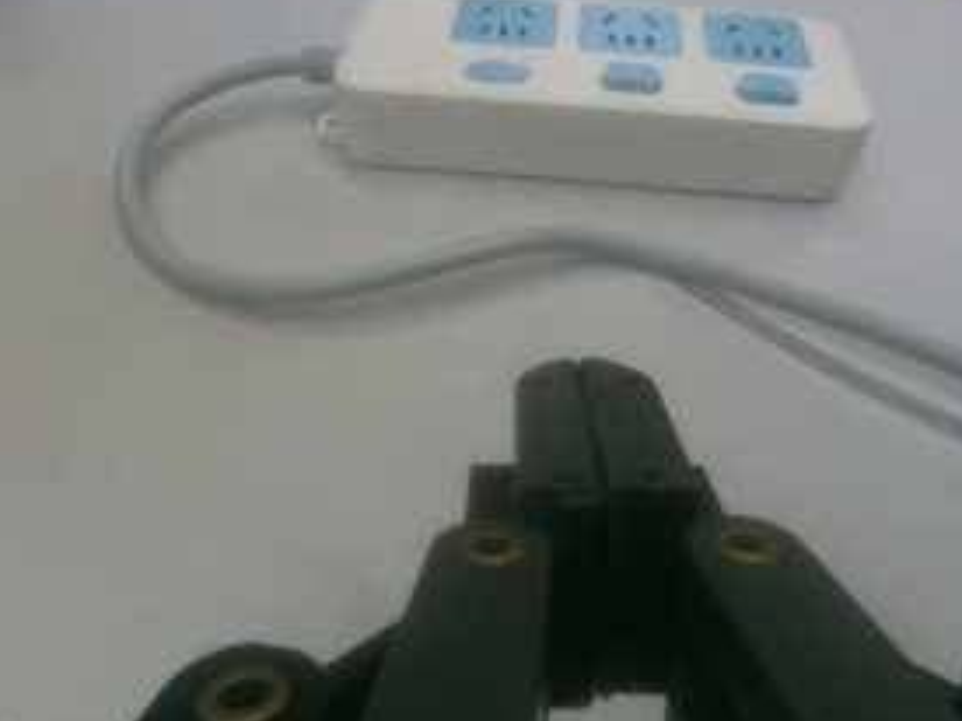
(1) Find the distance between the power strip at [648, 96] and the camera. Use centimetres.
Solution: Roughly 23.1 cm.
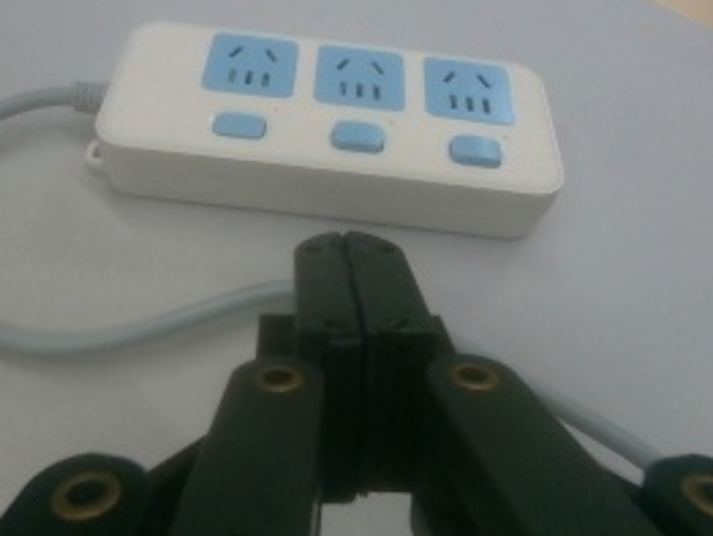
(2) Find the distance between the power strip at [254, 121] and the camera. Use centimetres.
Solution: Roughly 21.1 cm.
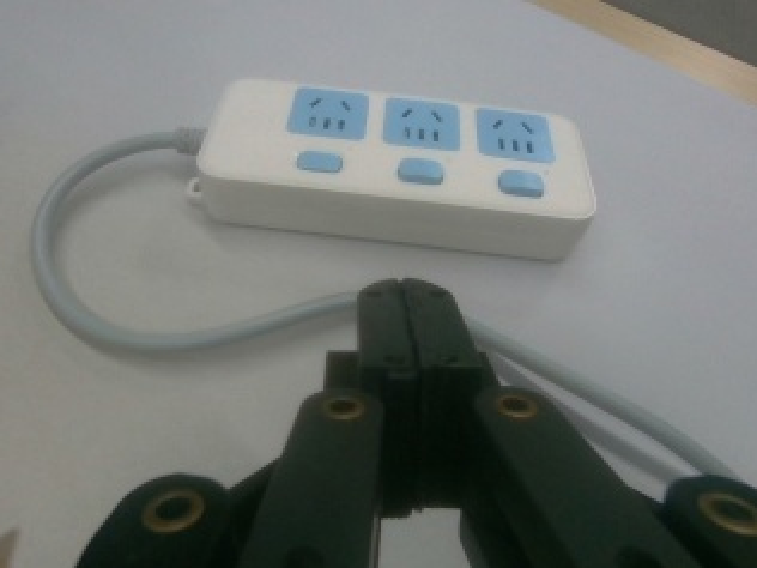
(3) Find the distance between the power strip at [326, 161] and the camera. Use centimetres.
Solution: Roughly 21.6 cm.
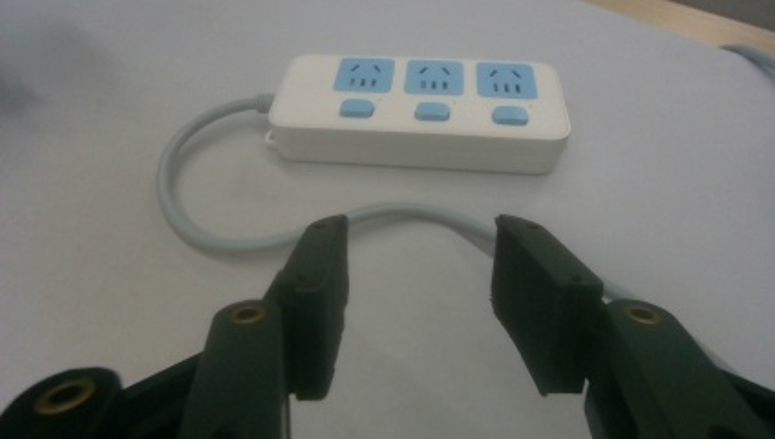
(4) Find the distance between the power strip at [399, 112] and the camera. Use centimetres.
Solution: Roughly 22.1 cm.
